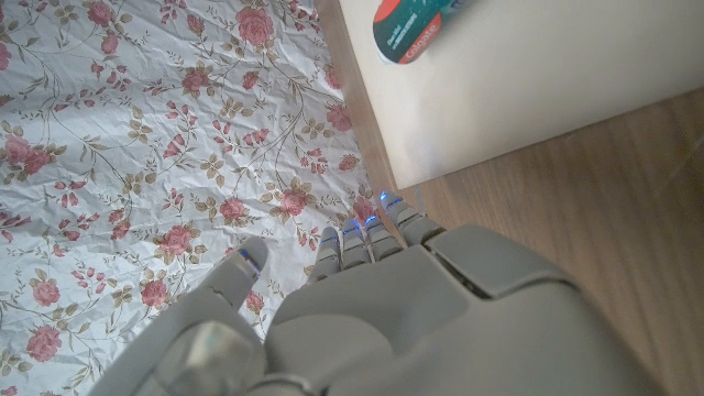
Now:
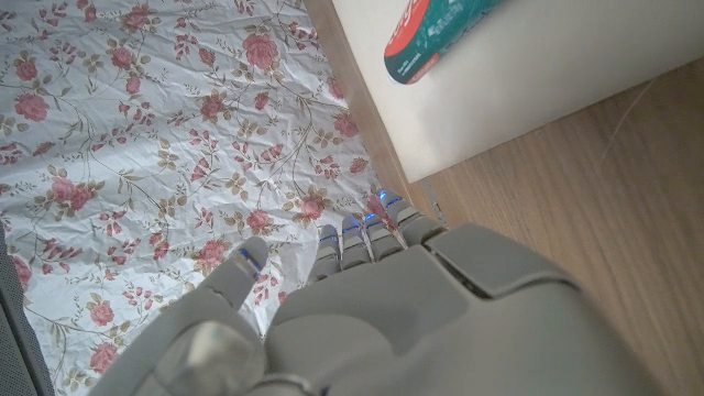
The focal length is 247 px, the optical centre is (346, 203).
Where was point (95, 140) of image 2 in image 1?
[59, 99]
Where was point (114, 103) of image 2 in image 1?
[87, 62]
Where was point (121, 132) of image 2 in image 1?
[90, 94]
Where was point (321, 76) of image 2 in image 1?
[318, 62]
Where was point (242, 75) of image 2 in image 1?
[232, 49]
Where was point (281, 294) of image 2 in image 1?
hidden
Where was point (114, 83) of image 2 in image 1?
[88, 39]
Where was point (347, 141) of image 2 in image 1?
[338, 135]
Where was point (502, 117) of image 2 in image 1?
[517, 109]
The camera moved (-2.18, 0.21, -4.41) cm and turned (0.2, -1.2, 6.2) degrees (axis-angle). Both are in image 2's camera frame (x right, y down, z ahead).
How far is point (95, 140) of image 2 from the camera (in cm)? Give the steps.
Match in image 1: (59, 99)
Lens distortion: small, but non-square pixels can throw off triangulation
Depth ≈ 57.3 cm
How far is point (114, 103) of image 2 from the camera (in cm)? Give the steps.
Match in image 1: (87, 62)
Lens distortion: small, but non-square pixels can throw off triangulation
Depth ≈ 59.2 cm
